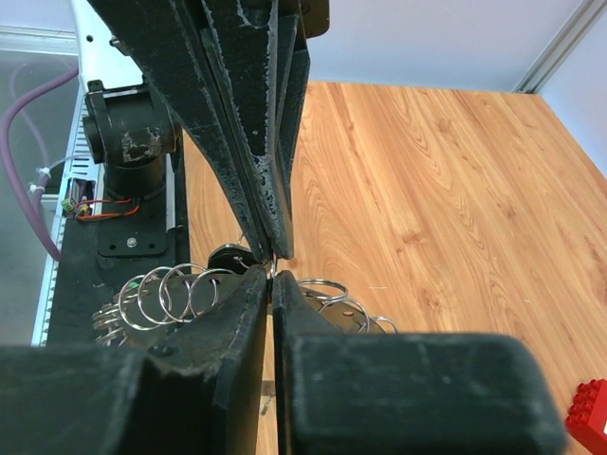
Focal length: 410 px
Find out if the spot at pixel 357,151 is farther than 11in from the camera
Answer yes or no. yes
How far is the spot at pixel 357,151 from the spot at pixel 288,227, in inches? around 19.5in
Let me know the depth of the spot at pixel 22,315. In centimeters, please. around 36.7cm
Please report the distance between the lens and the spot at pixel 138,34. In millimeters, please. around 92mm
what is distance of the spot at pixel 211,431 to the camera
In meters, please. around 0.058m
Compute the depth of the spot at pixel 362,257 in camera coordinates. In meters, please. around 0.500m
